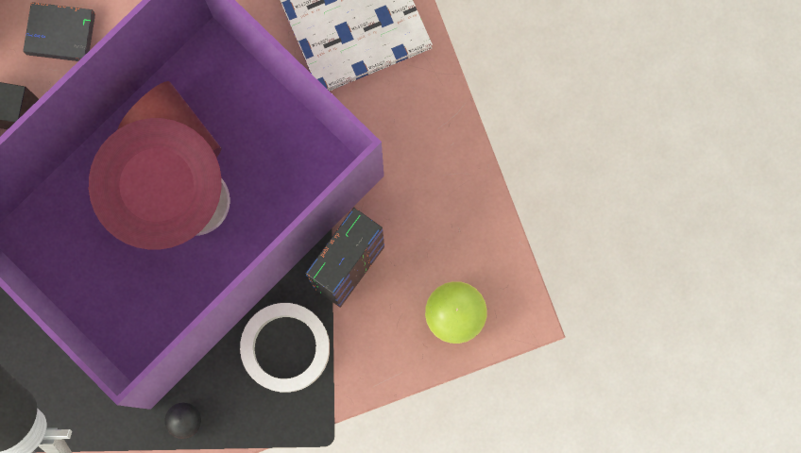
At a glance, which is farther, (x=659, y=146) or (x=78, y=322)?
(x=659, y=146)

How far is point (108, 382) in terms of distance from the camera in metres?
1.67

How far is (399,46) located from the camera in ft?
6.23

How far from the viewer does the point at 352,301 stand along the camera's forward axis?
1875mm

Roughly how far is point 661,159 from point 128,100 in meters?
1.08

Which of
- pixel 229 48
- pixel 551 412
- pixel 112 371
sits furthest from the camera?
pixel 551 412

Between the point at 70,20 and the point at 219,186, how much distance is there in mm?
311

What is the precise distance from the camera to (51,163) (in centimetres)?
186.5

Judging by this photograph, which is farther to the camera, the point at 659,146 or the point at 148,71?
the point at 659,146

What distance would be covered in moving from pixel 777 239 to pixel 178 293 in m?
1.18

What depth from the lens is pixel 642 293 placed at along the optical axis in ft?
8.57

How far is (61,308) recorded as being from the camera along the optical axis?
6.138 feet

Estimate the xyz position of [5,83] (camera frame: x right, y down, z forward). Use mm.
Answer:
(-473, -171, 1843)

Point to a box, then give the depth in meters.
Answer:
(59,31), 1.902 meters

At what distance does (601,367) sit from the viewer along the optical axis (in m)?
2.60

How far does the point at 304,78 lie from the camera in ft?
5.60

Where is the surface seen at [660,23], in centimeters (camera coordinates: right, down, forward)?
(45.2, -35.4, 267.9)

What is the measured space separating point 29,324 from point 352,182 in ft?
1.48
